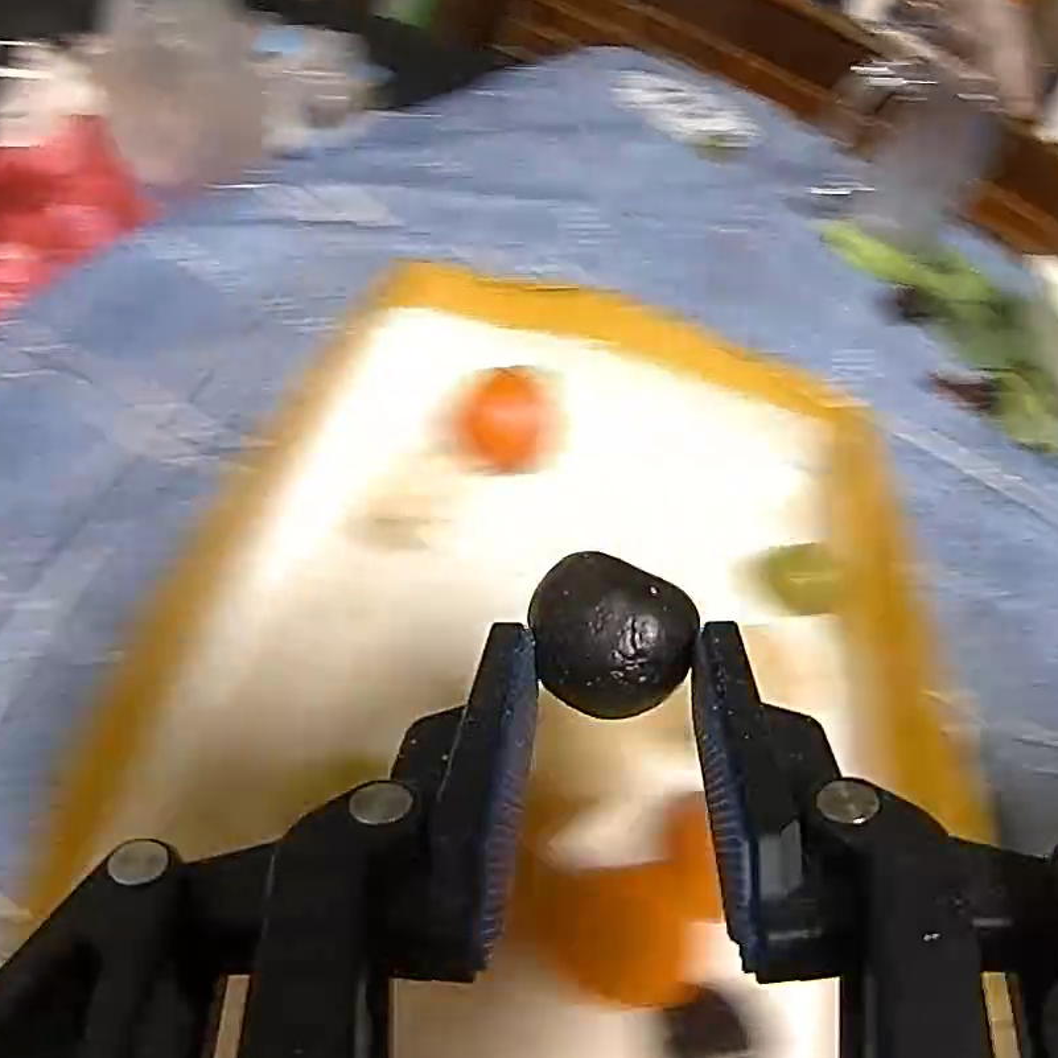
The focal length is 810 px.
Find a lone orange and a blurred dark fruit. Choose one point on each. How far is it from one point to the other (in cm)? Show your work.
Lone orange: pixel (506, 415), depth ≈ 25.7 cm
Blurred dark fruit: pixel (705, 1037), depth ≈ 14.1 cm
Offset in the image plane ≈ 14.8 cm
Depth offset = 25.7 − 14.1 = 11.6 cm
Total distance = √(offset in the image plane² + depth offset²) = √(14.8² + 11.6²) = 18.8 cm
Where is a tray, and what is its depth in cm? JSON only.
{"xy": [867, 497], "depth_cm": 27.8}
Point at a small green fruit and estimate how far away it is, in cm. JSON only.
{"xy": [799, 576], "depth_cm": 26.4}
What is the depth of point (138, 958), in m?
0.050
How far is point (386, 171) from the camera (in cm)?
36.8
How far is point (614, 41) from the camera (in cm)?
117.2
